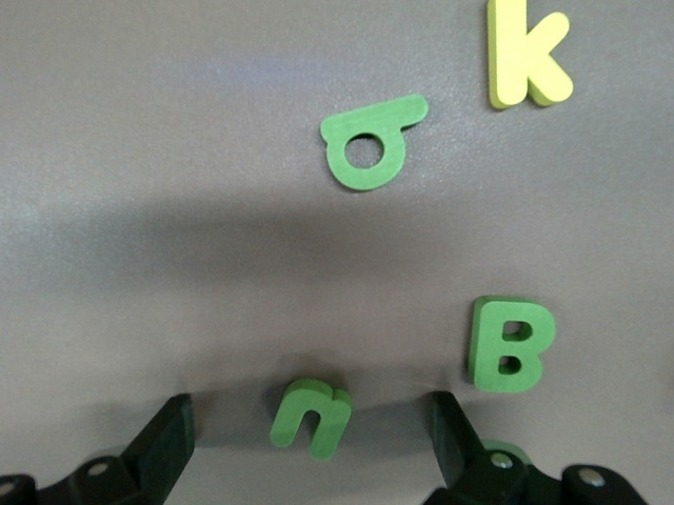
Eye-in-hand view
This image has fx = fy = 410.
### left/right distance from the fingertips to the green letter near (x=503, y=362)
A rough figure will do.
0.07 meters to the right

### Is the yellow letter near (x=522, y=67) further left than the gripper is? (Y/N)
N

